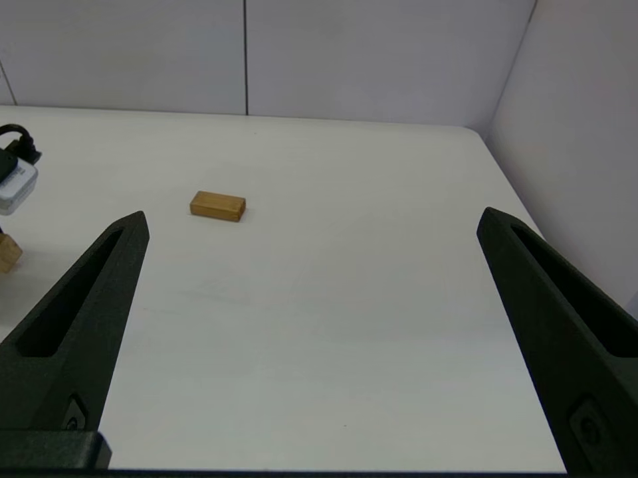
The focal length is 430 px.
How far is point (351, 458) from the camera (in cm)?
28.9
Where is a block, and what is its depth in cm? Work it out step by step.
Position in the image: (219, 206)
Edge pixels: (192, 201), (244, 210)
Size in pixels = √((244 - 192)² + (210 - 201)²) = 53 px
Physical size ≈ 6.2 cm
Distance from the camera = focal length × physical size / size in pixels = 430 × 6.2 / 53 = 50.3 cm
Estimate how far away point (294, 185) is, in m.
0.543
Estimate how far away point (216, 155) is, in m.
0.600
